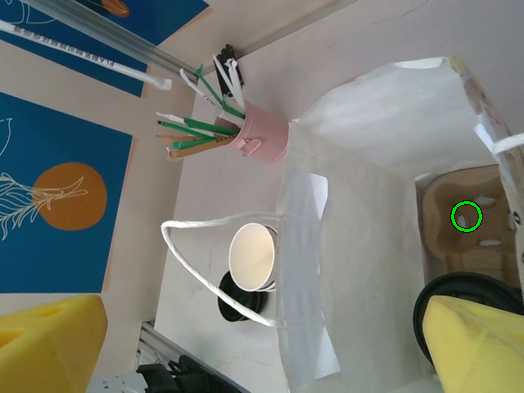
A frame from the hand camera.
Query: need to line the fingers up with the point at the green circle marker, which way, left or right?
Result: Right
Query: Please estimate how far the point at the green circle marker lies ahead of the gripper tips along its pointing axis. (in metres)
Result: 0.255 meters
